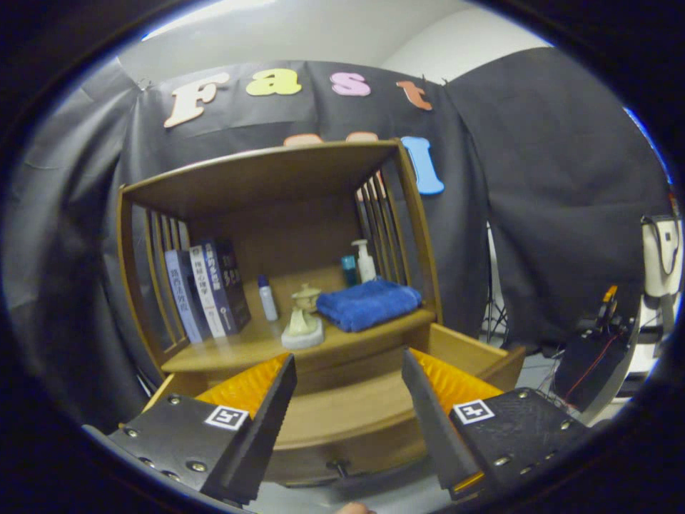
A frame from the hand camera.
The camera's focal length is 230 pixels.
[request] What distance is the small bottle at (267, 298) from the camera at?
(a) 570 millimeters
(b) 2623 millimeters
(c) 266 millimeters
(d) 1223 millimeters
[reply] (a) 570 millimeters
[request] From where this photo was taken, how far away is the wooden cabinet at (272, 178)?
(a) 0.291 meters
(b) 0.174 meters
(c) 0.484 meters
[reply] (c) 0.484 meters
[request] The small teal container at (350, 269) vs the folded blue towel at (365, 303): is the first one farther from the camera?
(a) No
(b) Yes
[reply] (b) Yes
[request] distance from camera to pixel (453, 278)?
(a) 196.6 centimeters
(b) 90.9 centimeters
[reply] (b) 90.9 centimeters
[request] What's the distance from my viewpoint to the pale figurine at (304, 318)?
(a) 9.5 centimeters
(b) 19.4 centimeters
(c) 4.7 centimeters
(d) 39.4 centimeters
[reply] (d) 39.4 centimeters
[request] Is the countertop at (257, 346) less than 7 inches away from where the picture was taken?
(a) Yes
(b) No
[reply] (b) No
